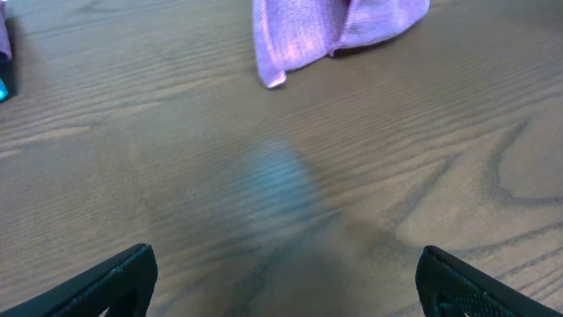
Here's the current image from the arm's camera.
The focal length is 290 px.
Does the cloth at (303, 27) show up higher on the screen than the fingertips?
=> Yes
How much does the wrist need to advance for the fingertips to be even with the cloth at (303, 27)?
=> 0.262 metres
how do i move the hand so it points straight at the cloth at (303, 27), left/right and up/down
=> Right by 0.022 metres, up by 0.064 metres
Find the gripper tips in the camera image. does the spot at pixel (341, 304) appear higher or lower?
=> Lower
